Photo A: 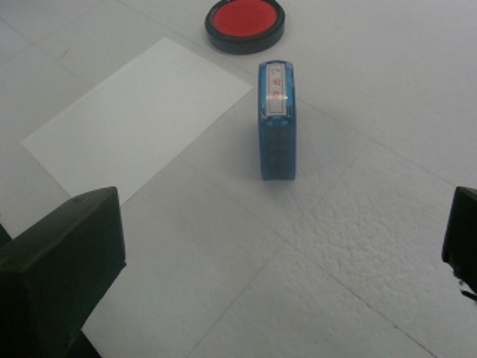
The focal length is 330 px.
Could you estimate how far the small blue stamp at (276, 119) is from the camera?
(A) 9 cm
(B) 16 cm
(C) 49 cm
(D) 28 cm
B
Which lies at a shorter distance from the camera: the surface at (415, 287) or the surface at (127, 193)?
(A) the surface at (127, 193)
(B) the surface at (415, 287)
B
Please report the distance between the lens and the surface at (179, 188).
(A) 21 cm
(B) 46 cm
A
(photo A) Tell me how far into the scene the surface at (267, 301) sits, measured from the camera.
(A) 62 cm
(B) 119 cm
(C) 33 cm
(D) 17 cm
D
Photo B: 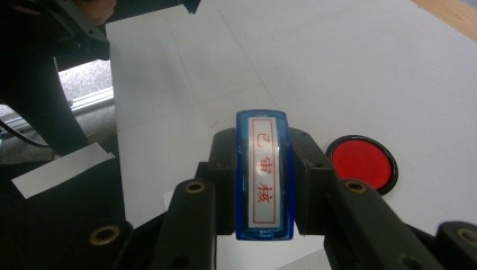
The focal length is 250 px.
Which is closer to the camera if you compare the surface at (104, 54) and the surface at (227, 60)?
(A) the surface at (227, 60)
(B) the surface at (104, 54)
B
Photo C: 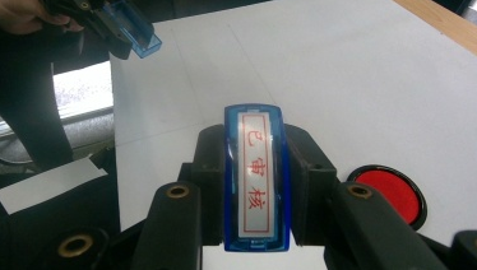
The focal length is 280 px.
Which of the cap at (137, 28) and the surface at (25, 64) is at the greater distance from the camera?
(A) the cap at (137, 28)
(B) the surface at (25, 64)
B
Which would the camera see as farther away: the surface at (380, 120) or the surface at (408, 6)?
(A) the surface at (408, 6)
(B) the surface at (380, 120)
A
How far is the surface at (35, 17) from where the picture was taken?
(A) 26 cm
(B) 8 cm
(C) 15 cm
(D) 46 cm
A
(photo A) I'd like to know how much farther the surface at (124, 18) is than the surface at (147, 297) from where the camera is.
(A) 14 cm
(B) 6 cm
A
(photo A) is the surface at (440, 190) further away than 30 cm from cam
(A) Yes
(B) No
B
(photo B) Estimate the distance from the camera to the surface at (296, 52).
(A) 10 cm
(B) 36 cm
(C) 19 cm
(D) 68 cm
B
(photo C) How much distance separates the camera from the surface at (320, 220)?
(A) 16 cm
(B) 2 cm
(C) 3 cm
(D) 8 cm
D
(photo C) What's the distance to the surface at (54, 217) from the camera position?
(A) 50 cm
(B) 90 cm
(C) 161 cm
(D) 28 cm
D
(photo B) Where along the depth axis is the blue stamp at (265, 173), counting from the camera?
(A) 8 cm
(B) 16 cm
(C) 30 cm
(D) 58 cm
A
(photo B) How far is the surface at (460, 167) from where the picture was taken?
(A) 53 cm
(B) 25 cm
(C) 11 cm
B
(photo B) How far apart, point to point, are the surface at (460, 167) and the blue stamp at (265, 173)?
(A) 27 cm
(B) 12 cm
A
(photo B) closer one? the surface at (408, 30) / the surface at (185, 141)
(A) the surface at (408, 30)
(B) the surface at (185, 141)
B
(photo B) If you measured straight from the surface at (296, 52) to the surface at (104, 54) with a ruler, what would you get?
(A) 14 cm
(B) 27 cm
B
